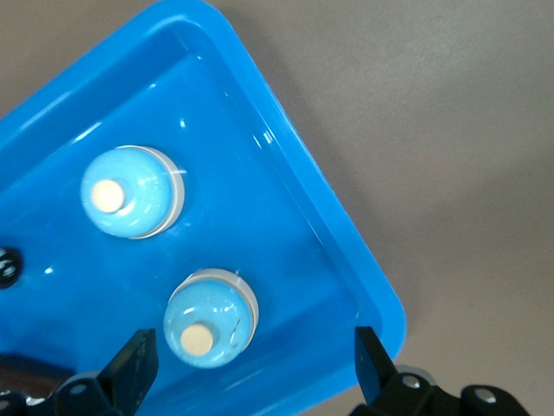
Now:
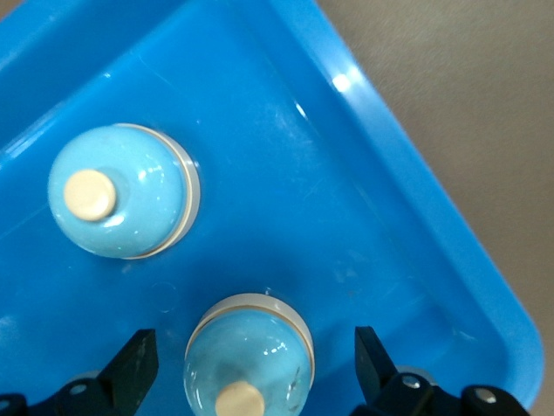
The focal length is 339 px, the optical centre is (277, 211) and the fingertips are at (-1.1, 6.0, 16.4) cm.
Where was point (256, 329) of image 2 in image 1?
[215, 293]
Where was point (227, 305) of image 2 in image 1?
[199, 275]
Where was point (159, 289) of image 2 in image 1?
[154, 261]
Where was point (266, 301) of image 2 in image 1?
[224, 274]
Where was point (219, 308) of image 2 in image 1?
[193, 277]
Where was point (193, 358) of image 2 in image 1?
[171, 308]
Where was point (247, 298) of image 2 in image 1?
[212, 272]
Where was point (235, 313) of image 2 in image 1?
[202, 281]
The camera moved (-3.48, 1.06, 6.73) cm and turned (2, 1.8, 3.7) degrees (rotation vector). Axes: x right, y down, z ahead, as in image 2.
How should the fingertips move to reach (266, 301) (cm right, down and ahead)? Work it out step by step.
Match in image 1: (224, 274)
Lens distortion: small
Corrected for the turn = (224, 274) rotated by (-2, -1.8, -3.7) degrees = (217, 290)
Shift in x = 217 - 266 = -49 px
Pixels from centre = 217 - 277 = -60 px
Depth = (focal length × move right - pixels from centre × move ahead) / shift = (339 × (-3.48) - (-60) × 6.73) / (-49) = (-1179.72 - (-403.8)) / (-49) = -775.92 / (-49) = 15.8 cm
Right of the camera = (x - centre x) × depth / focal length = (266 - 277) × 15.8 / 339 = -0.5 cm
Down from the camera = (y - centre y) × depth / focal length = (301 - 211) × 15.8 / 339 = 4.2 cm
Offset = (right, down, depth) - fingertips = (-0.5, 4.2, 15.8) - (-1.1, 6.0, 16.4) = (0.6, -1.8, -0.6) cm
Between the fingers? no
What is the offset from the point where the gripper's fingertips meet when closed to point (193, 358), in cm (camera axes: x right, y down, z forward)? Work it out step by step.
Match in image 1: (171, 308)
Lens distortion: small
Corrected for the turn = (171, 308) rotated by (-2, -1.8, -3.7) degrees = (165, 329)
Shift in y = 329 - 358 = -29 px
Pixels from centre = 329 - 211 = 118 px
Depth = (focal length × move down - pixels from centre × move ahead) / shift = (339 × 1.06 - 118 × 6.73) / (-29) = (359.34 - 794.14) / (-29) = -434.8 / (-29) = 15.0 cm
Right of the camera = (x - centre x) × depth / focal length = (193 - 277) × 15.0 / 339 = -3.7 cm
Down from the camera = (y - centre y) × depth / focal length = (358 - 211) × 15.0 / 339 = 6.5 cm
Offset = (right, down, depth) - fingertips = (-3.7, 6.5, 15.0) - (-1.1, 6.0, 16.4) = (-2.6, 0.5, -1.4) cm
Between the fingers? maybe
